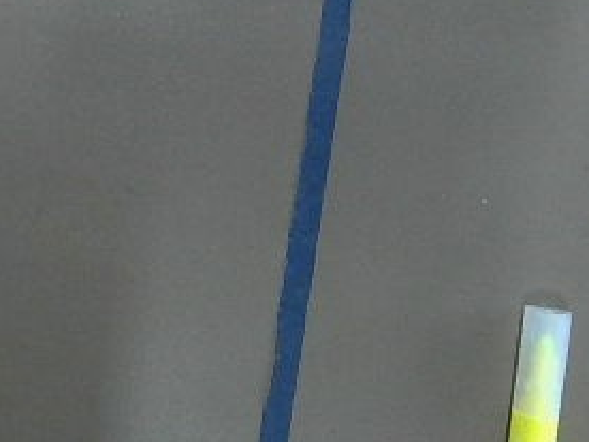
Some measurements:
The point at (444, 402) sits 353 mm from the camera.
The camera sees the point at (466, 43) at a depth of 343 mm.
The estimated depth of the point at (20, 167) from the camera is 337 mm.
